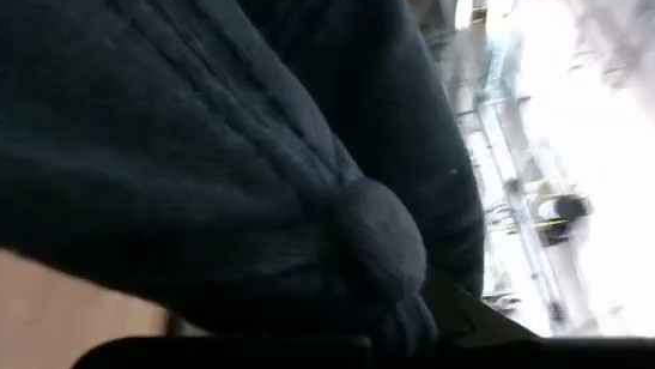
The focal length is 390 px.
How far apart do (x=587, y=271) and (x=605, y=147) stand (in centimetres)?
117.1

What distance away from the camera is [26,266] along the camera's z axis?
0.324m

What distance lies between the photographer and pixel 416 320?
0.064 meters

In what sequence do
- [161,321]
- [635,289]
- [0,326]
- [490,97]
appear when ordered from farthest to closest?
[490,97] → [635,289] → [161,321] → [0,326]

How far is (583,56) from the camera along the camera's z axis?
3.557m

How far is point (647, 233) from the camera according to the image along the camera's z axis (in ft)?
9.884

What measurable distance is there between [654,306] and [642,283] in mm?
187

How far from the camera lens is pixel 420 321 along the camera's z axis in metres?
0.063

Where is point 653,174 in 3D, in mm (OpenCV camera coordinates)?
(2632, -83, 2984)

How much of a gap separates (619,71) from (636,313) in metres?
2.058

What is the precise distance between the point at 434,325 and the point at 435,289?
0.041 feet

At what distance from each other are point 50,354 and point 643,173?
155.58 inches

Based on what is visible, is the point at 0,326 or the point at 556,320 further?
the point at 556,320

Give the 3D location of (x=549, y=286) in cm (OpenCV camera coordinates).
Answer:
(211.6, 97.7, 355.9)

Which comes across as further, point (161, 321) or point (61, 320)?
point (161, 321)

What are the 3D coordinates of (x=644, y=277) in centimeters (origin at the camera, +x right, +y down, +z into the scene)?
(260.3, 76.1, 301.6)

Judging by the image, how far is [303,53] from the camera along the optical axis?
0.405ft

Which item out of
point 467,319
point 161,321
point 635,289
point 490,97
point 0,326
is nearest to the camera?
point 467,319

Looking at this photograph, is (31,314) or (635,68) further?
(635,68)

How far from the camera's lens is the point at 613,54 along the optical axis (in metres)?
3.268

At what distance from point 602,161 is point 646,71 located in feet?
2.673

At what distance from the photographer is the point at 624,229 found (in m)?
3.204

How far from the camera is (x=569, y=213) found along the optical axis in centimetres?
375.0
